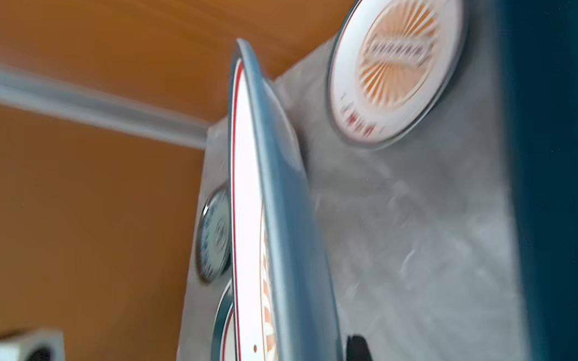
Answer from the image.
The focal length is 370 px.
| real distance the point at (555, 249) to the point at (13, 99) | 84.5cm |
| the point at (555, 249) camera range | 17.4cm |
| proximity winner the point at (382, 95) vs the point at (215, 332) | The point at (382, 95) |
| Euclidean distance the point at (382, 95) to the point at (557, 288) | 22.8cm |
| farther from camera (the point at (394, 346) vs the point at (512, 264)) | The point at (394, 346) |
